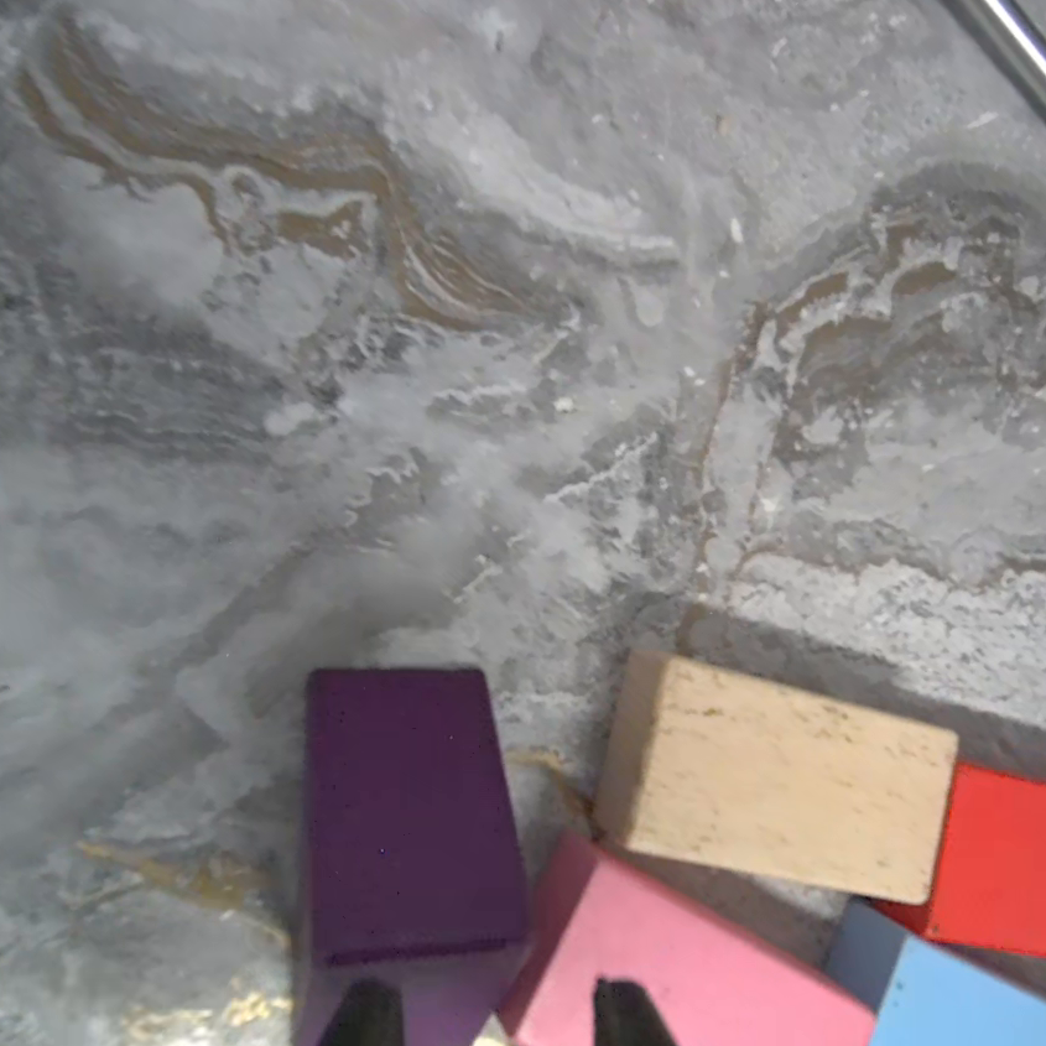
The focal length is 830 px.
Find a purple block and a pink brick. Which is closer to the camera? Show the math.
Purple block: at (415, 877), depth ≈ 11.0 cm
Pink brick: at (770, 1031), depth ≈ 13.9 cm
Compare the depths: 11.0 < 13.9
Closer to the camera: purple block
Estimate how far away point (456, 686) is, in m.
0.129
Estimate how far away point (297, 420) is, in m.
0.128
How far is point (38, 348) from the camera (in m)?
0.118
